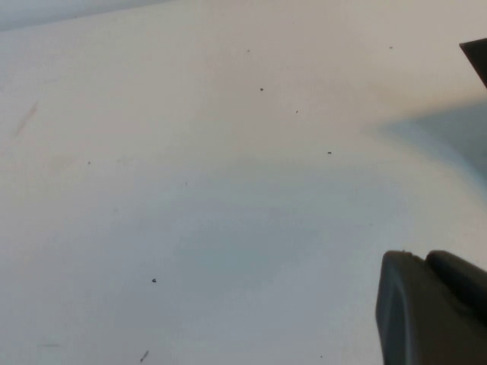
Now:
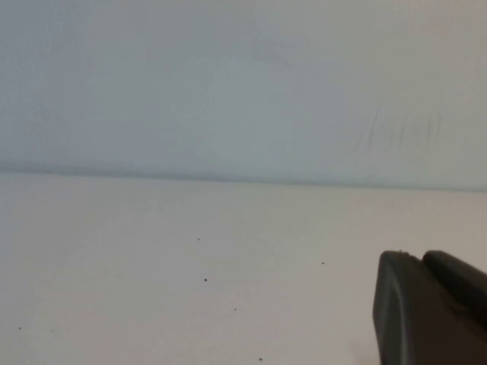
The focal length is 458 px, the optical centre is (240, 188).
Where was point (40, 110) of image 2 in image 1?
out of view
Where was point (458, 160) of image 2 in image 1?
out of view
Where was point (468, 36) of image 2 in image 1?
out of view
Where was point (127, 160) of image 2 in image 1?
out of view
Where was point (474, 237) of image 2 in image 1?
out of view
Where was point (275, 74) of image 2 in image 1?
out of view
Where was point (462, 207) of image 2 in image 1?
out of view
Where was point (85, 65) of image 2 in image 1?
out of view
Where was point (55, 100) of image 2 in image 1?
out of view
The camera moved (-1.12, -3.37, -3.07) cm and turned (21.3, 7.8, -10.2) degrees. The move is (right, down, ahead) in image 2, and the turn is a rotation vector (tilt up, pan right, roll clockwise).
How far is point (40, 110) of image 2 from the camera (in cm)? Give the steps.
Match in image 1: out of view, so can't triangulate
Depth by eye ≈ 75.8 cm
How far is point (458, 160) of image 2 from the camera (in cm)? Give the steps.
Match in image 1: out of view, so can't triangulate
Depth by eye ≈ 79.0 cm
